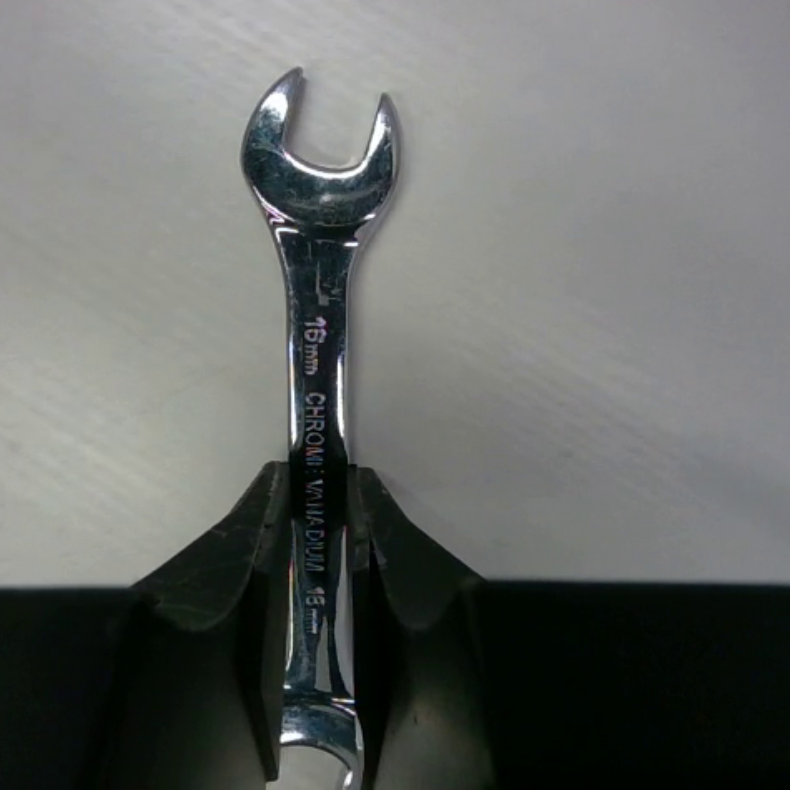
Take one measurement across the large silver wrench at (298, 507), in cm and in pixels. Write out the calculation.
Physical size ≈ 13.0 cm
Edges: (285, 745), (319, 167)
Size in the image = √((319 − 285)² + (745 − 167)²) = 579 px
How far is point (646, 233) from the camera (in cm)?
13.5
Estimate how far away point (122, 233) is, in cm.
14.2
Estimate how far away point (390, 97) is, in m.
0.132
